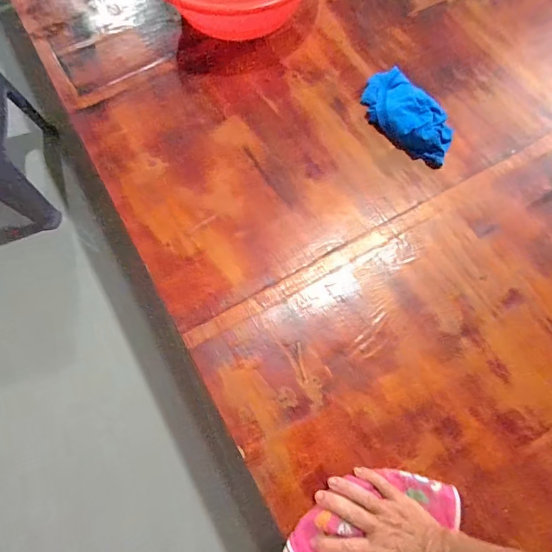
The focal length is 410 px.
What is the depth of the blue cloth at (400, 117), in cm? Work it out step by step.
Opposite edges: (366, 82), (447, 151)
Physical size ≈ 17.1 cm
Size in the image = sqrt((447 - 366)^2 + (151 - 82)^2) = 106 px
Depth = focal length * physical size / size in the image = 410 * 17.1 / 106 = 66.1 cm
